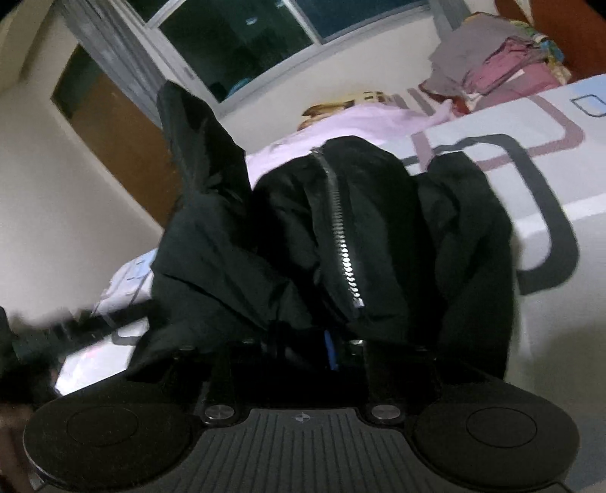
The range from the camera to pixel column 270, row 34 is 129 centimeters.
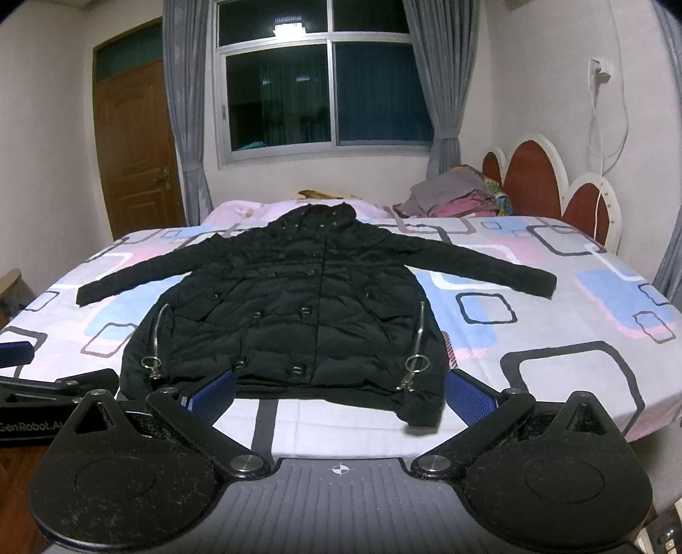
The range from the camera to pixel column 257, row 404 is 38 centimeters.
